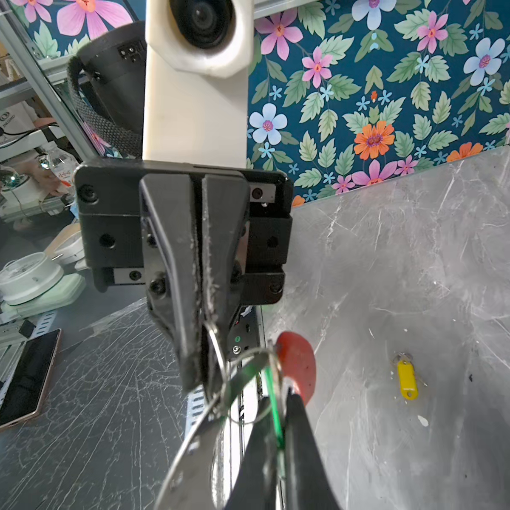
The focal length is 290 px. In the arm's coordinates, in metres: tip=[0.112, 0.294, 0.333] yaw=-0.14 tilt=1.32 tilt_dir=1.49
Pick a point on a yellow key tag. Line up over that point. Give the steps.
Yellow key tag: at (407, 381)
Spot straight below the gripper: (276, 409)
Gap right in the image ≈ 0.110 m
Gap up in the image ≈ 0.140 m
Image right, in the arm's axes = (cos(yaw), sin(yaw)) = (cos(-0.14), sin(-0.14)) = (0.990, -0.140)
Image up, in the arm's axes = (-sin(yaw), cos(yaw)) = (0.140, 0.990)
Move = gap right × image right + gap up × image up = 0.110 × (0.990, -0.140) + 0.140 × (0.140, 0.990) = (0.129, 0.123) m
Goal = tip + move = (0.112, 0.294) + (0.129, 0.123) = (0.241, 0.417) m
Length of the move = √(0.129² + 0.123²) = 0.178 m
Already lined up (within 0.02 m)? 0.178 ≥ 0.02, so no
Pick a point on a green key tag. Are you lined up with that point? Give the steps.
Green key tag: at (275, 410)
Spot straight below the gripper: (276, 409)
Gap right in the image ≈ 0.003 m
Gap up in the image ≈ -0.005 m
Image right, in the arm's axes = (cos(yaw), sin(yaw)) = (cos(-0.14), sin(-0.14)) = (0.990, -0.140)
Image up, in the arm's axes = (-sin(yaw), cos(yaw)) = (0.140, 0.990)
Move = gap right × image right + gap up × image up = 0.003 × (0.990, -0.140) + (-0.005) × (0.140, 0.990) = (0.002, -0.005) m
Goal = tip + move = (0.112, 0.294) + (0.002, -0.005) = (0.114, 0.289) m
Length of the move = √(0.002² + (-0.005)²) = 0.005 m
Lined up (within 0.02 m)? 0.005 < 0.02, so yes
